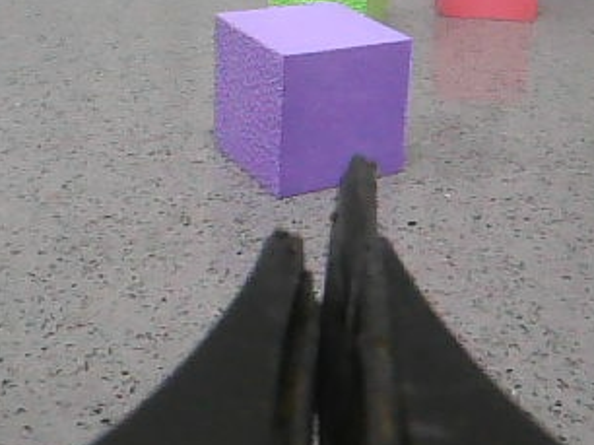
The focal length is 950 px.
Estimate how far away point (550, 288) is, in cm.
31.9
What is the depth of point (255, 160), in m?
0.382
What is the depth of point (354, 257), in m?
0.107
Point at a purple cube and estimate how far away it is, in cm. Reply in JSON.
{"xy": [311, 76], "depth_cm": 35.9}
